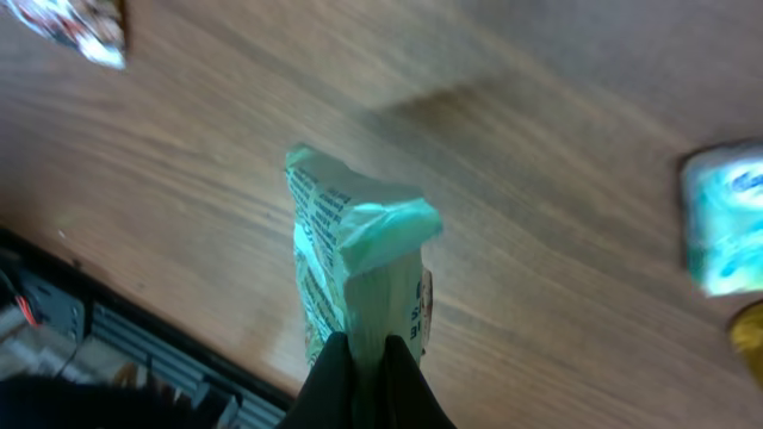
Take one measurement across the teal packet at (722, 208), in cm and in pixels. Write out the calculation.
Physical span ≈ 7.8 cm
Edges: (722, 147), (722, 294)
Span in the image = 294 - 147 = 147 px
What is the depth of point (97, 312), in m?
0.386
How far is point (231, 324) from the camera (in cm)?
36.0
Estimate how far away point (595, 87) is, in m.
0.196
